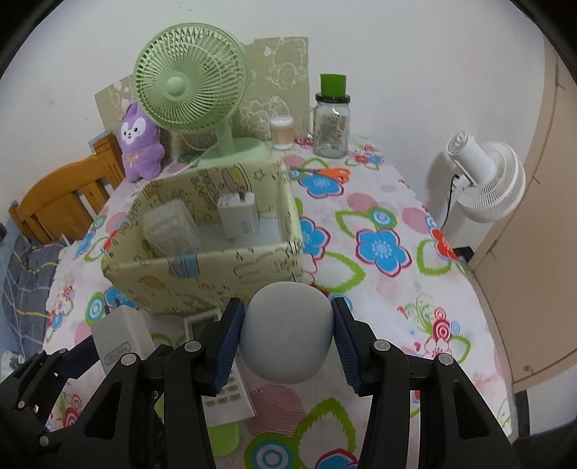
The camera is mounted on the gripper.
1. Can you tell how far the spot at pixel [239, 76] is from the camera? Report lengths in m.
around 0.262 meters
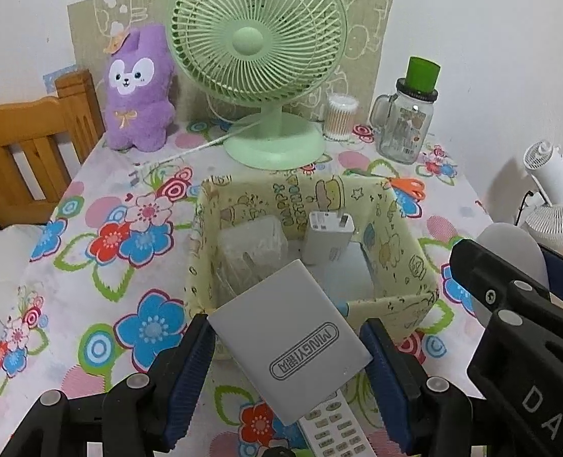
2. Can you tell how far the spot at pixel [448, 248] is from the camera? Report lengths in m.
around 0.389 meters
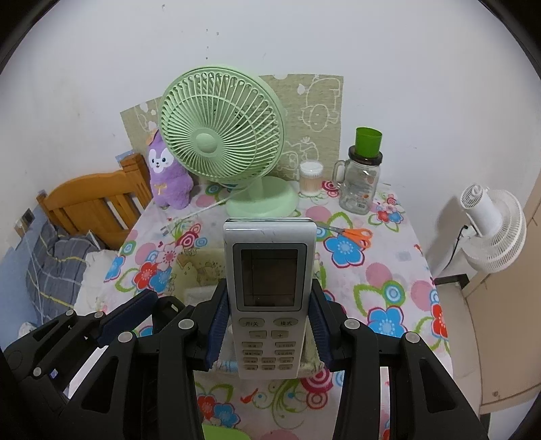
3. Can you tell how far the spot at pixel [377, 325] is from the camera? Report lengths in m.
around 0.271 meters
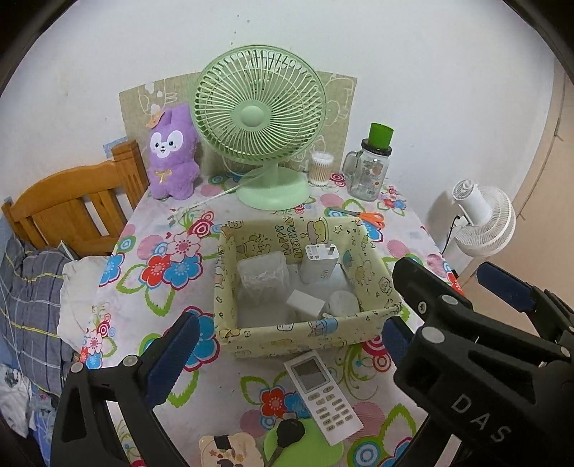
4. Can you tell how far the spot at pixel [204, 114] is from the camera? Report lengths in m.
around 0.280 meters
